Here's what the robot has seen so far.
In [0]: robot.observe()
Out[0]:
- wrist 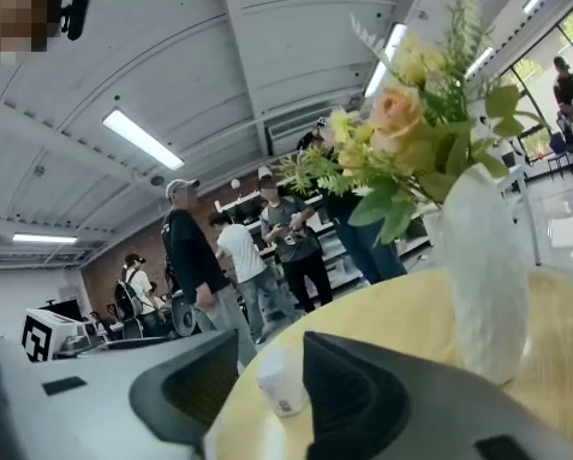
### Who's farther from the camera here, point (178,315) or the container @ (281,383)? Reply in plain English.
The farther one is point (178,315).

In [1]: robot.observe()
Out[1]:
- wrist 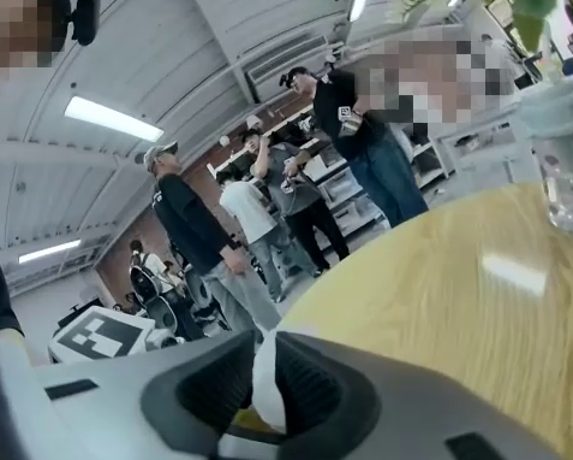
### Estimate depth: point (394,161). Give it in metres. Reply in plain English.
I'd estimate 1.12 metres.

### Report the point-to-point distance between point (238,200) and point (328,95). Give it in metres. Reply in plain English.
Best guess: 1.30 metres.

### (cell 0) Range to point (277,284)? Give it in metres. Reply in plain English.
Around 2.18 metres.

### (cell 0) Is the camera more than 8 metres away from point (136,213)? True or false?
false

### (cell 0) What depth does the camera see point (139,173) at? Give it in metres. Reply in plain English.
Around 2.31 metres.

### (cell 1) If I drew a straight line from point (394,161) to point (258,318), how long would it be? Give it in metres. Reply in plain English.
Roughly 1.37 metres in a straight line.

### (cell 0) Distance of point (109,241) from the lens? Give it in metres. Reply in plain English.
Point (109,241) sits about 3.17 metres away.

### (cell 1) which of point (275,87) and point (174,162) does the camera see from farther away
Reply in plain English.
I think point (275,87).

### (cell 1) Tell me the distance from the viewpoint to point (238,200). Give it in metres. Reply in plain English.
Close to 1.91 metres.

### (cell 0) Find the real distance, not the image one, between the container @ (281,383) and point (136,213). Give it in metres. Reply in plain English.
Approximately 4.53 metres.

